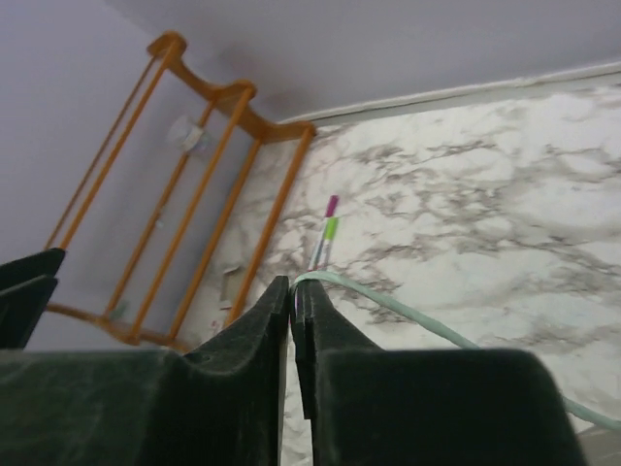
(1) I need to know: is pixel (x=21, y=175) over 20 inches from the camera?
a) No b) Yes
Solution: b
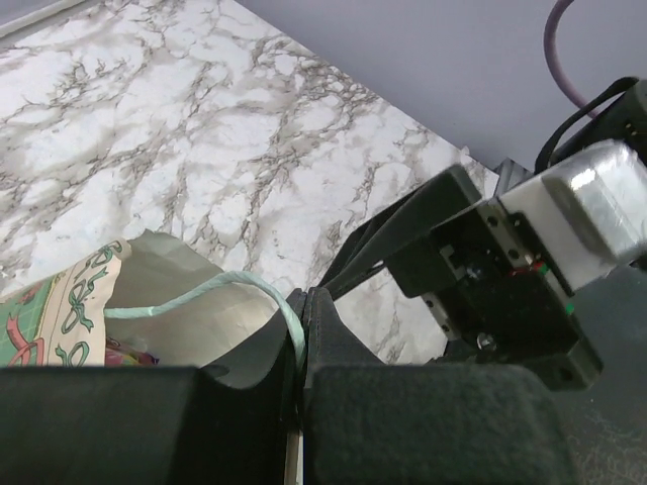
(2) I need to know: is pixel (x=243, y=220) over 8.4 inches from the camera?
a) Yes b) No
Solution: a
